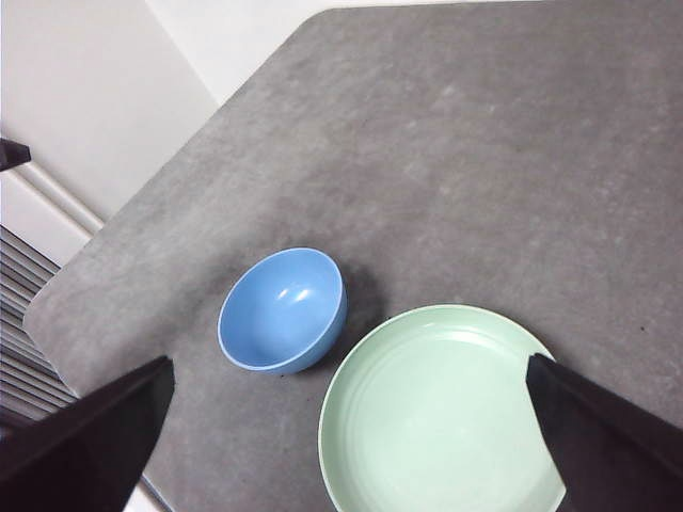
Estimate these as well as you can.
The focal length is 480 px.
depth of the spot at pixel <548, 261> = 0.443 meters.
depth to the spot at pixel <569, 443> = 0.102 meters.
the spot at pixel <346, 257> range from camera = 0.545 meters.
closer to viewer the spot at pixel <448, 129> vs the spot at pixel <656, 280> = The spot at pixel <656, 280>.
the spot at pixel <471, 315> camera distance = 0.417 meters.
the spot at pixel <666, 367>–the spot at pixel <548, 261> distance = 0.127 meters.
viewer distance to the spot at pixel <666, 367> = 0.354 meters.
